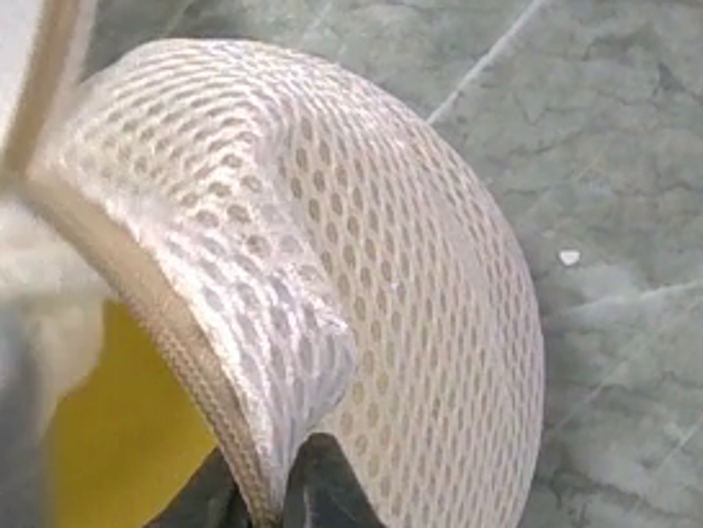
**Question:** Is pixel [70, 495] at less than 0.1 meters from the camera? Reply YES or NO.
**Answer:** NO.

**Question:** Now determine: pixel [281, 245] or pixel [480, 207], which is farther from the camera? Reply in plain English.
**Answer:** Between pixel [281, 245] and pixel [480, 207], the more distant from the lens is pixel [480, 207].

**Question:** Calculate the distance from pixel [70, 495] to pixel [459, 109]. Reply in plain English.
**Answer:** As the crow flies, pixel [70, 495] to pixel [459, 109] is 0.131 meters.

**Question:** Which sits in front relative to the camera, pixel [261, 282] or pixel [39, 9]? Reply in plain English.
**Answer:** Weighing pixel [261, 282] against pixel [39, 9] for camera distance, the nearer is pixel [261, 282].

